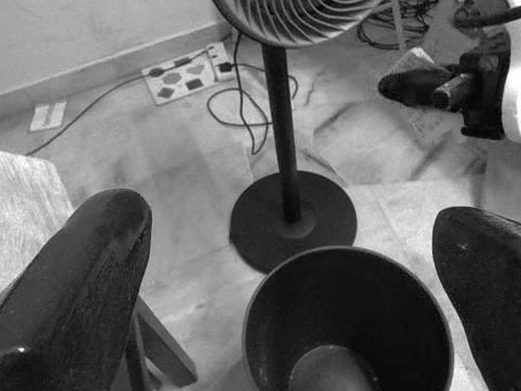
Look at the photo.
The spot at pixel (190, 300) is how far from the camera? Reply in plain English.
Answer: Along the camera's viewing axis, the spot at pixel (190, 300) is 92.5 cm out.
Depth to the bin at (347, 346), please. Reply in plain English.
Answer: Along the camera's viewing axis, the bin at (347, 346) is 82.1 cm out.
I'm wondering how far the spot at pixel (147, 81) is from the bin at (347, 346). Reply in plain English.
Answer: The real-world distance between the bin at (347, 346) and the spot at pixel (147, 81) is approximately 96.1 cm.
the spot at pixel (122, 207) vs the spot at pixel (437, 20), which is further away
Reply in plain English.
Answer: When the spot at pixel (122, 207) and the spot at pixel (437, 20) are compared by camera distance, the farther is the spot at pixel (437, 20).
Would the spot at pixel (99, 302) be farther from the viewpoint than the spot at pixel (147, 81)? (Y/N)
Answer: N
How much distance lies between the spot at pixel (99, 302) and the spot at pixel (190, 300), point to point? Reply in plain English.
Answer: The actual distance between the spot at pixel (99, 302) and the spot at pixel (190, 300) is close to 88.5 cm.
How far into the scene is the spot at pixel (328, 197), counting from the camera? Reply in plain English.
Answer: The camera sees the spot at pixel (328, 197) at a depth of 102.4 cm.
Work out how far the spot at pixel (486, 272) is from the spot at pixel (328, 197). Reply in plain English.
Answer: Going straight from the spot at pixel (486, 272) to the spot at pixel (328, 197) covers 94.9 cm.
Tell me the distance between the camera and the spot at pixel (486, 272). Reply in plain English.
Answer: Along the camera's viewing axis, the spot at pixel (486, 272) is 8.1 cm out.
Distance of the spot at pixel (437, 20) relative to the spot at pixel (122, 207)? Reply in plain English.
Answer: From the spot at pixel (122, 207) to the spot at pixel (437, 20) it is 114.7 cm.
